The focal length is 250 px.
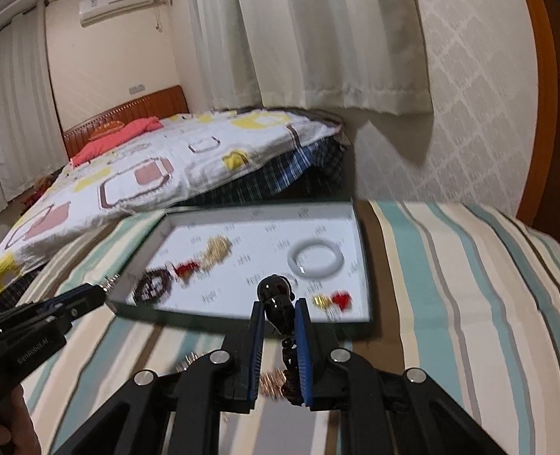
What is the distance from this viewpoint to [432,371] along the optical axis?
16.7 cm

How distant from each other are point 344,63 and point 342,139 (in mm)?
317

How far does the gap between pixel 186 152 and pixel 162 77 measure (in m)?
2.168

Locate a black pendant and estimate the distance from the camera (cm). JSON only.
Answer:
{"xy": [275, 294], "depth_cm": 12.2}

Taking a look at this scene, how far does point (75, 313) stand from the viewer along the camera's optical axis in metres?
0.126

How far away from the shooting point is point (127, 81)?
1.930 m

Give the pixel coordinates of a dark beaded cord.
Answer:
(289,363)

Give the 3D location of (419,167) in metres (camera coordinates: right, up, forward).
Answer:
(0.478, 0.215, 0.743)

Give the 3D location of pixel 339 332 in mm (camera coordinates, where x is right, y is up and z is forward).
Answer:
(55, -96, 210)

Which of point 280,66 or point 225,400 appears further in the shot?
point 280,66

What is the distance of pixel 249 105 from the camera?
1.260 m

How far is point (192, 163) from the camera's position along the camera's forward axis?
0.760 metres

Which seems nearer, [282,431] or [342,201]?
[282,431]

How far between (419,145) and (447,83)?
0.246 metres

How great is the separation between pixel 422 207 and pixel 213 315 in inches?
16.64

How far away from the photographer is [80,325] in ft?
0.857

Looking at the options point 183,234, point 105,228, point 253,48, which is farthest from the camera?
point 253,48

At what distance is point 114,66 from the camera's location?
5.750 ft

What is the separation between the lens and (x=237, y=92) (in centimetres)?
120.8
